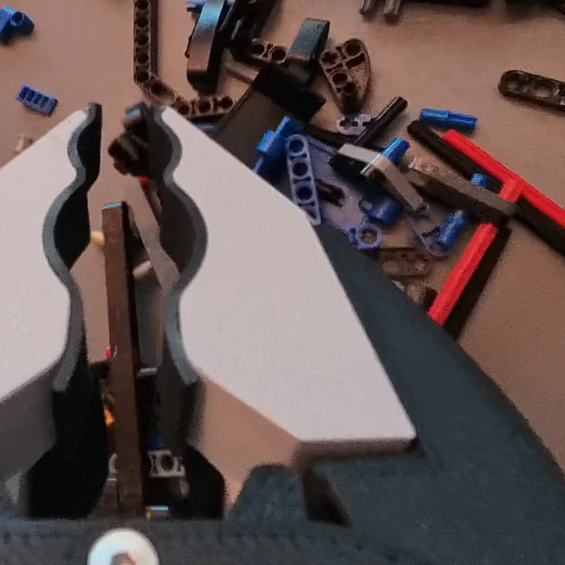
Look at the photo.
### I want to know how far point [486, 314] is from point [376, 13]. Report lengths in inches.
roughly 4.2 inches

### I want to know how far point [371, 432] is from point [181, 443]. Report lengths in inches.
roughly 1.0 inches

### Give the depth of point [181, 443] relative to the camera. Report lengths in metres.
I'd estimate 0.081 metres.

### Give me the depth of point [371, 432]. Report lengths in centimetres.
Depth: 7.3 centimetres.

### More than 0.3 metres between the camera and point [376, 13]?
No.

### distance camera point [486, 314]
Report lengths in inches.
7.5 inches, roughly.

